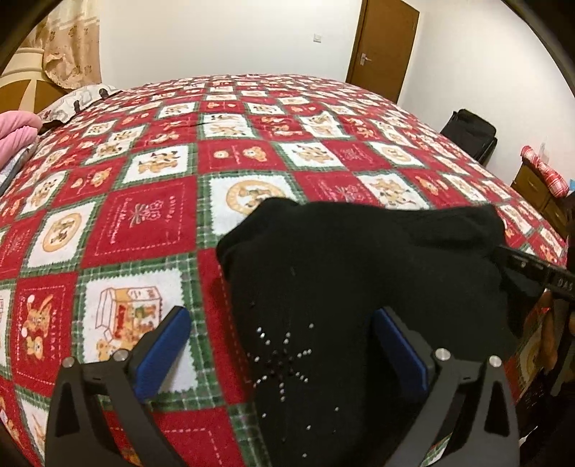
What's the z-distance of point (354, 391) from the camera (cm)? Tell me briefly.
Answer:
Point (354, 391) has a depth from the camera of 7.9 cm.
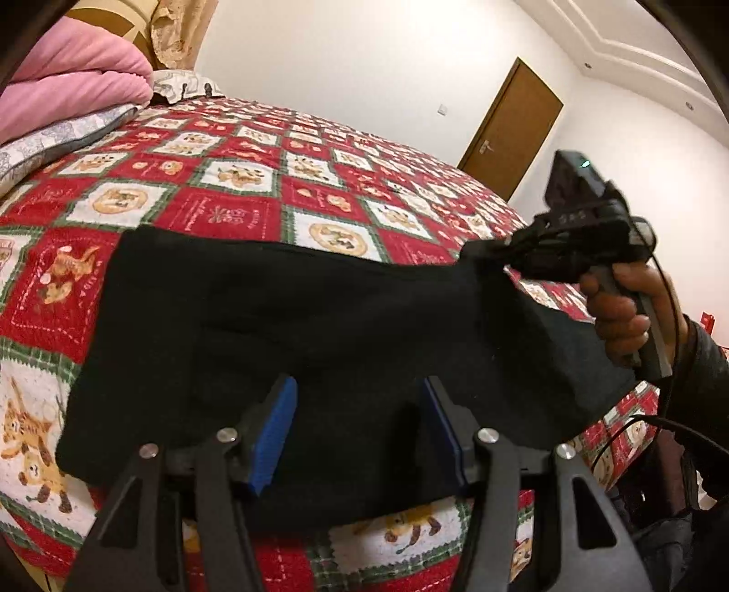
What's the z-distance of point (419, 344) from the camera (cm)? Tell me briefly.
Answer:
Point (419, 344) has a depth from the camera of 15.7 cm.
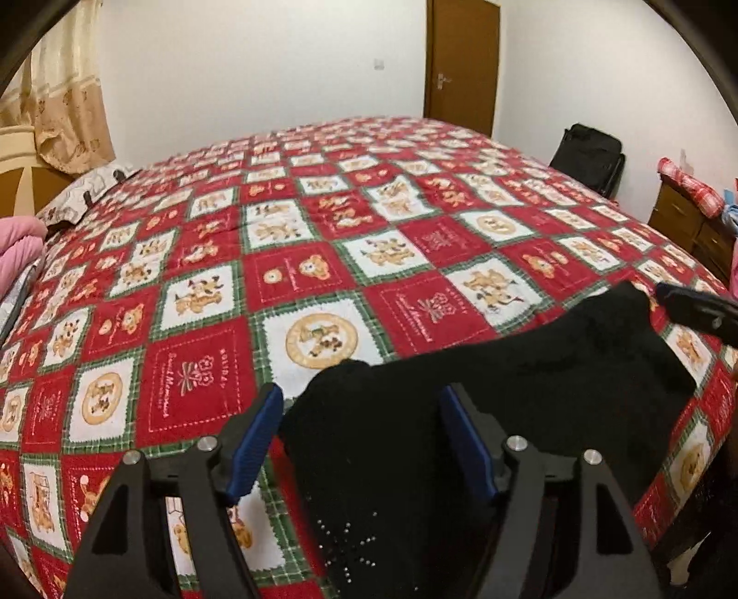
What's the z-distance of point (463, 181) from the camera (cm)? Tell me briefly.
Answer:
Point (463, 181) has a depth from the camera of 44.8 cm.
